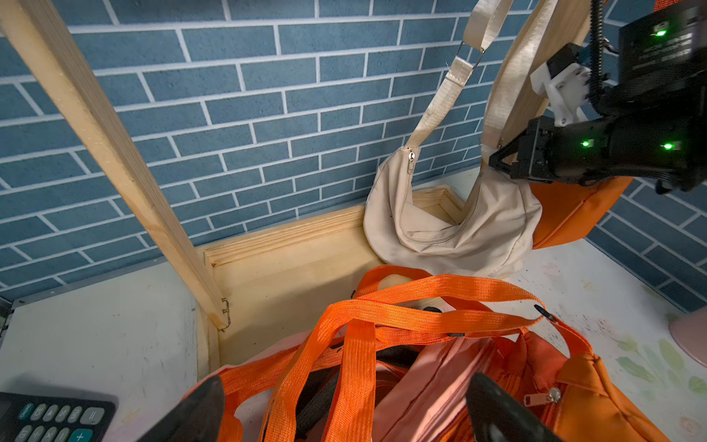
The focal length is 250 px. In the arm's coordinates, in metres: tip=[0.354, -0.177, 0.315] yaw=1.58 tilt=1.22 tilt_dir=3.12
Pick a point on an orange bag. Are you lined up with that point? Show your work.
Orange bag: at (569, 210)
Spot straight below the gripper: (332, 433)
Error right in the picture ≈ 0.318 m
Error up in the picture ≈ 0.228 m
Picture right, in the arm's axes = (cos(yaw), sin(yaw)) = (cos(1.58), sin(1.58)) = (-0.009, 1.000)
Picture up, in the arm's axes = (-sin(yaw), cos(yaw)) = (-1.000, -0.009)
Move = error right × picture right + error up × picture up = 0.318 × (-0.009, 1.000) + 0.228 × (-1.000, -0.009) = (-0.231, 0.316) m
Goal = tip + move = (0.354, -0.177) + (-0.231, 0.316) = (0.123, 0.139) m
Length of the move = √((-0.231)² + 0.316²) = 0.391 m
Lined up (within 0.02 m)? 0.391 ≥ 0.02, so no
